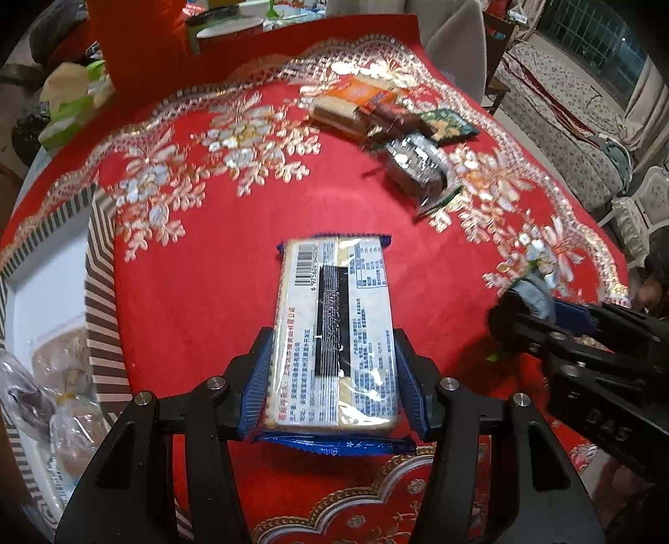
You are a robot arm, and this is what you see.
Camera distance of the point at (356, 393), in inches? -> About 3.8 in
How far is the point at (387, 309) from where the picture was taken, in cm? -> About 11.8 cm
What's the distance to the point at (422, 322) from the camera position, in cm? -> About 16.0 cm
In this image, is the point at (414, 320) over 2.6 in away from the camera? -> Yes
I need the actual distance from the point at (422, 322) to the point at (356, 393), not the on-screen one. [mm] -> About 82 mm
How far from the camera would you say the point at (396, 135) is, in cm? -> About 18.8 cm
